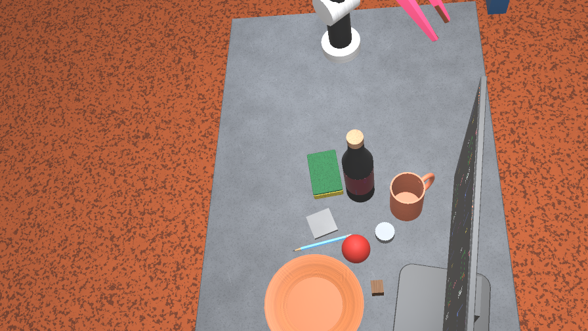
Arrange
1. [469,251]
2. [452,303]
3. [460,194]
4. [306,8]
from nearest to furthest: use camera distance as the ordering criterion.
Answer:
[469,251], [452,303], [460,194], [306,8]

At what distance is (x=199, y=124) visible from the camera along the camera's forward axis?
2.21m

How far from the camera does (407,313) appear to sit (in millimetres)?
1009

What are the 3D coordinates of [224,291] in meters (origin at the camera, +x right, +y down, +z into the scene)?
(-0.141, 0.257, 1.091)

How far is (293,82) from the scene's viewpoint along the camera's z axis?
1293 mm

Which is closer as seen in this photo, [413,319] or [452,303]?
[452,303]

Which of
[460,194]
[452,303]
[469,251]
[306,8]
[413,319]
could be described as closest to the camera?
[469,251]

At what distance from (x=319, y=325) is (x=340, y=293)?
0.07m

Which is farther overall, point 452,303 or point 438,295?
point 438,295

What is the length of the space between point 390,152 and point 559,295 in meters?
0.94

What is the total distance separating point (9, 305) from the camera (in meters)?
1.99

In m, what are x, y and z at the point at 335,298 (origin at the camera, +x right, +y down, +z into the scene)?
(0.081, 0.259, 1.047)

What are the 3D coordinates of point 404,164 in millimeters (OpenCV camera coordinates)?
(238, -2, 1154)

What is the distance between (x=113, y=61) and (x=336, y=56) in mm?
1498

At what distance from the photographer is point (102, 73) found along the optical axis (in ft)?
7.92

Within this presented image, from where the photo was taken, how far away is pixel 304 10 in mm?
2393

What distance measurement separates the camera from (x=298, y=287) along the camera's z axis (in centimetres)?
106.8

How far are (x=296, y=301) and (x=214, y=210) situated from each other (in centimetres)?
27.3

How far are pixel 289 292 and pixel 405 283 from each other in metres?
0.23

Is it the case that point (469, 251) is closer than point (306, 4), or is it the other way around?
point (469, 251)

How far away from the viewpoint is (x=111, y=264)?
2.00 m

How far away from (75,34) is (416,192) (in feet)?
6.73

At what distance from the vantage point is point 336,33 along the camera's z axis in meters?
1.22
